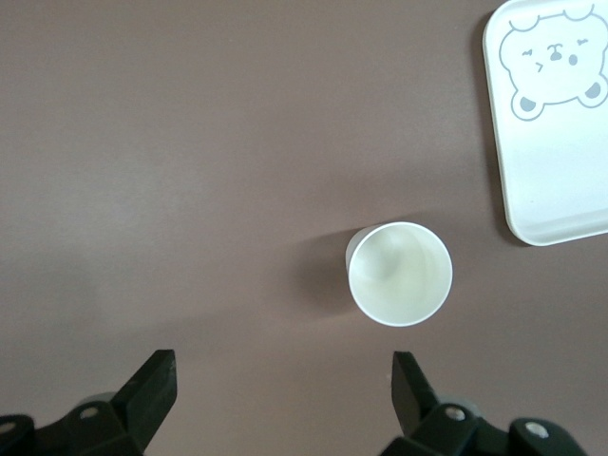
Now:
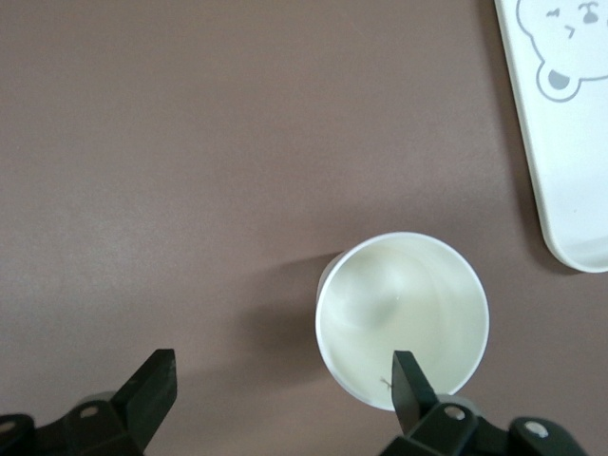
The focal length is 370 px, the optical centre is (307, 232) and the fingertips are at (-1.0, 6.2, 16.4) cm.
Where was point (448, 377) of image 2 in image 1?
[424, 310]
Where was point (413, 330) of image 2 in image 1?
[407, 283]
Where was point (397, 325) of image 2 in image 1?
[398, 279]
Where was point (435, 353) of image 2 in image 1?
[419, 296]
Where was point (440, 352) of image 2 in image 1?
[422, 297]
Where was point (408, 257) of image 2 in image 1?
[407, 235]
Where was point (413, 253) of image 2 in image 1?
[412, 233]
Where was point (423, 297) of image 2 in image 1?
[416, 262]
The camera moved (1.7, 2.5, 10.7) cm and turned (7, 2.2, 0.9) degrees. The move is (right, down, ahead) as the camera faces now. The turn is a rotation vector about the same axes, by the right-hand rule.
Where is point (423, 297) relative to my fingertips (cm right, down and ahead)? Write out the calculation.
Same point in image 1: (416, 262)
Lens distortion: small, but there's too little parallax to triangulate reliably
Depth ≈ 21.9 cm
Right of the camera = (x - centre x) × depth / focal length = (423 - 307) × 21.9 / 370 = 6.9 cm
Down from the camera = (y - centre y) × depth / focal length = (297 - 232) × 21.9 / 370 = 3.8 cm
Offset = (right, down, depth) - fingertips = (6.9, 3.8, 21.9) - (-1.0, 6.2, 16.4) = (7.9, -2.4, 5.5) cm
Between the fingers? no
